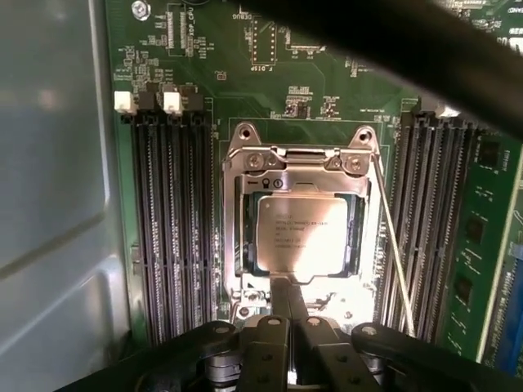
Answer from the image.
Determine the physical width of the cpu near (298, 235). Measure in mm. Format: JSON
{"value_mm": 44}
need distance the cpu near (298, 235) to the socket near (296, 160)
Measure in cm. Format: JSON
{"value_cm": 3.6}
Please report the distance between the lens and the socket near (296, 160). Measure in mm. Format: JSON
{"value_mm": 146}
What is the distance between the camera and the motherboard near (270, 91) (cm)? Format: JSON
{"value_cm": 14.6}
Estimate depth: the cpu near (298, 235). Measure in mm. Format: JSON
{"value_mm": 154}
